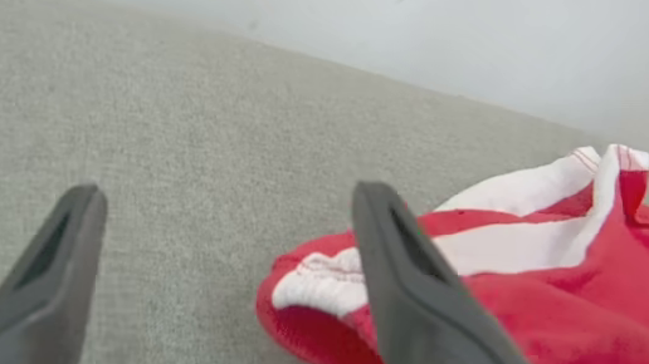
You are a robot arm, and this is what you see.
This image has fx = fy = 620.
Judge whether the spot at (511, 160) lies more than 180 millimeters away from the camera. Write 1 for yes and 0 for no.
1
How far off is the spot at (380, 111) from whoever took this picture?
That's 352 millimeters.
Are the camera and the spot at (580, 37) separated by more than 300 millimeters? Write 1 for yes and 0 for no.
1
